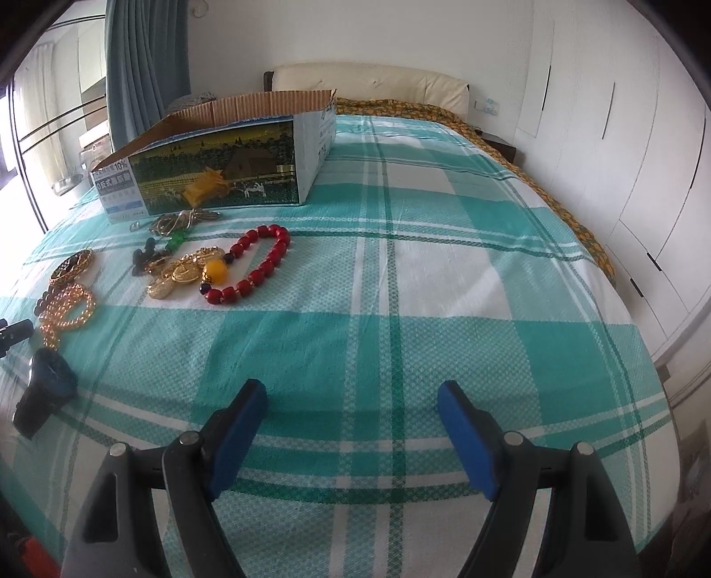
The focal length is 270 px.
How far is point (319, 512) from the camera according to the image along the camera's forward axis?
85 mm

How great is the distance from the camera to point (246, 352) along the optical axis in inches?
5.28

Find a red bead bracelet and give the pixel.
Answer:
(262, 266)

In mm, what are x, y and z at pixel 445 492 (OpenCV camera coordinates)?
(40, 77, 90)

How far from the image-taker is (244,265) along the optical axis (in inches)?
7.09

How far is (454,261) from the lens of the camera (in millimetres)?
188

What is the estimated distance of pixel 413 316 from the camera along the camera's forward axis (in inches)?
6.02

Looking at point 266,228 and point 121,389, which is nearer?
point 121,389

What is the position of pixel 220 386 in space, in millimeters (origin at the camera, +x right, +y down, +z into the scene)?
(-64, 39, 120)

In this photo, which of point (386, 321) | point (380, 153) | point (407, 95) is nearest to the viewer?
point (386, 321)

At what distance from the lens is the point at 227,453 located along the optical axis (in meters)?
0.07

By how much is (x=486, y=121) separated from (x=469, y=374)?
2860 mm

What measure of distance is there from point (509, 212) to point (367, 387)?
0.25 metres

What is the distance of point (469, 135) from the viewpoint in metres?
1.62

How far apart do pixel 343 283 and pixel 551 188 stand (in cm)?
245.4

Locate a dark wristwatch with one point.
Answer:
(48, 384)

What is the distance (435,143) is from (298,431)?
1.649 feet

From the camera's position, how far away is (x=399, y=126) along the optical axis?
50.7 cm

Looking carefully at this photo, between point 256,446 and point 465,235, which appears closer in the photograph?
point 256,446
